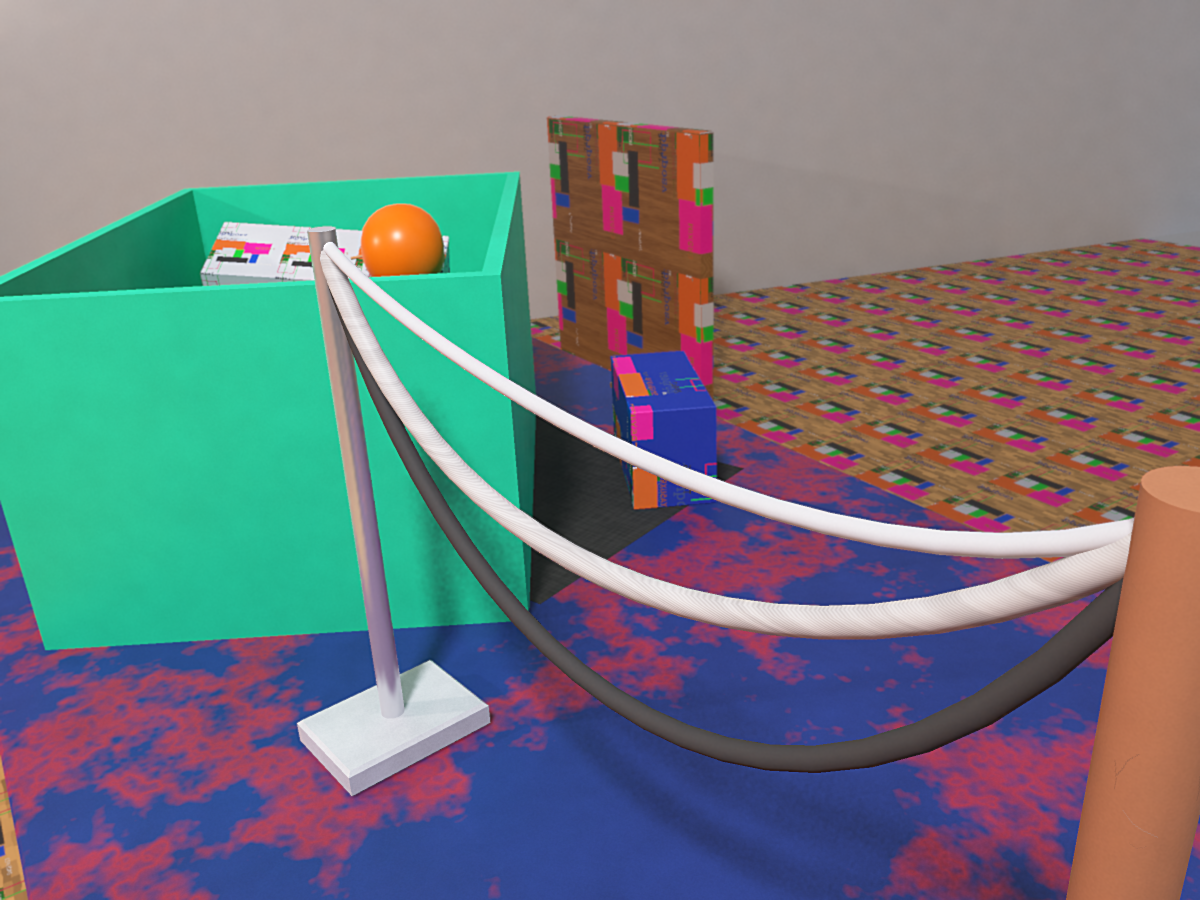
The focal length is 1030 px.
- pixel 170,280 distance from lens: 848 mm
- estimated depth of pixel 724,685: 575 mm
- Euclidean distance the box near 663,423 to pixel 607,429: 183 mm
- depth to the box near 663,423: 756 mm
